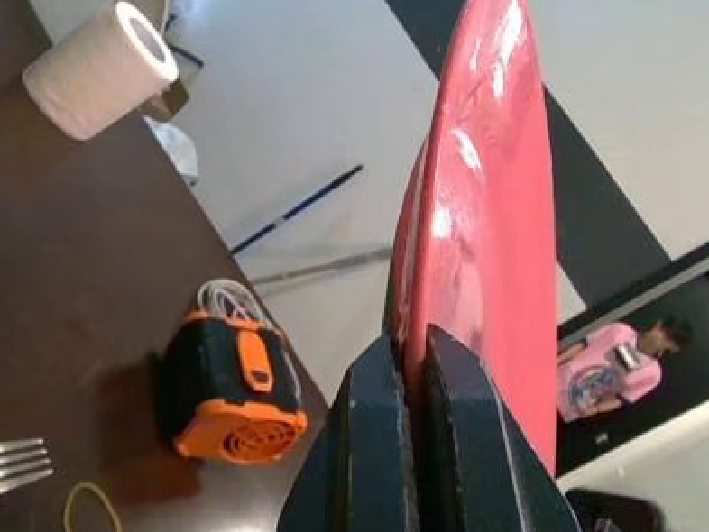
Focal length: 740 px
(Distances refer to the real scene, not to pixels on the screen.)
(1) How much distance lies between point x=49, y=116 and point x=533, y=127, point to point? Reply in plain English.
Solution: About 46.8 cm, straight-line.
(2) Which is closer to where the photo was taken from, point x=15, y=399 or point x=533, y=127? Reply in plain English.
Solution: Point x=533, y=127 sits closer.
(3) Could you estimate how far point x=49, y=116 is from the camera? Reply in plain English.
Solution: That's 57.4 cm.
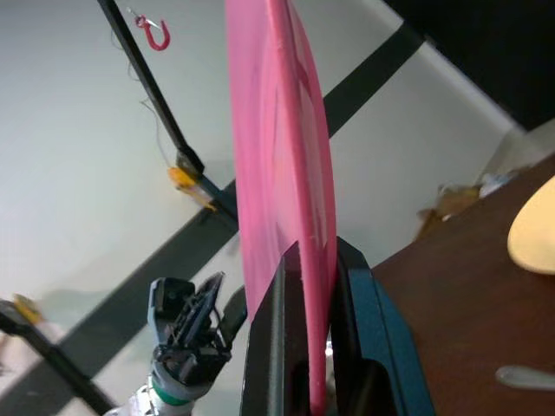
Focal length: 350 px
(4) How much distance lies between point x=340, y=251 and point x=170, y=122, point to point? Reply in plain English.
Solution: About 126.4 cm, straight-line.
(5) Which is closer to where the photo was taken from, point x=340, y=251 or point x=417, y=321? Reply in plain English.
Solution: Point x=340, y=251 sits closer.
(6) Could you estimate how far point x=300, y=280 is from the camera? Reply in plain English.
Solution: That's 7.7 cm.
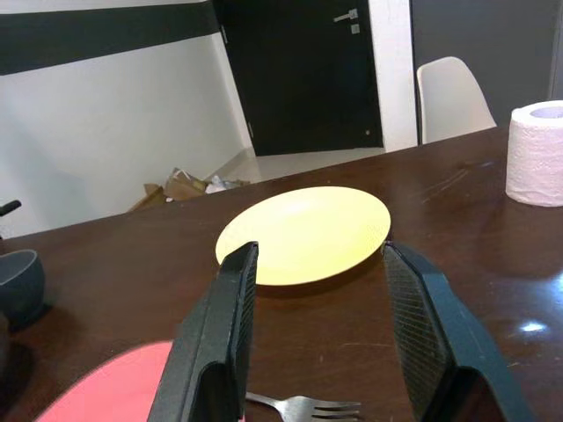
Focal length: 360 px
(7) How much distance lies between point x=247, y=256 and point x=315, y=326, point to point? Reply in plain English.
Solution: About 22.5 cm, straight-line.
(8) Which is closer to where the photo was taken from, point x=464, y=347 or point x=119, y=263? Reply in plain English.
Solution: Point x=464, y=347 sits closer.
(9) Could you estimate how far point x=315, y=326 is from the camera? Reply in plain English.
Solution: That's 30.1 cm.
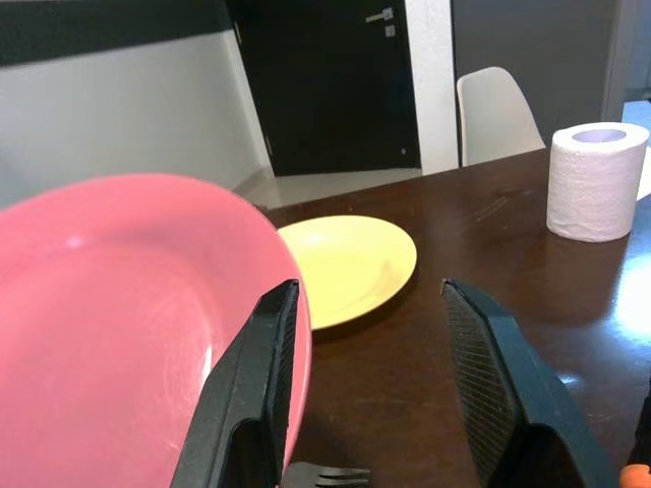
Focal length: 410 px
(10) How much distance lies between point x=475, y=100 and point x=191, y=472, point to point? Reply in plain English.
Solution: About 113.7 cm, straight-line.
(11) Which is closer to where the photo was taken from, point x=475, y=100 or point x=114, y=343? Reply in plain English.
Solution: Point x=114, y=343 sits closer.
(12) Could you estimate how far point x=108, y=278 is from the camera? Reply in plain English.
Solution: That's 19.8 cm.
